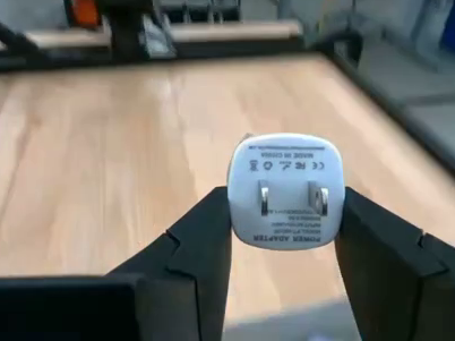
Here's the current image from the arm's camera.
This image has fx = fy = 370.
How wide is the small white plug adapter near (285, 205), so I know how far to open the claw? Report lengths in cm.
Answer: The small white plug adapter near (285, 205): about 3.0 cm.
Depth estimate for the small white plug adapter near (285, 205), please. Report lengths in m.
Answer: 0.094 m.
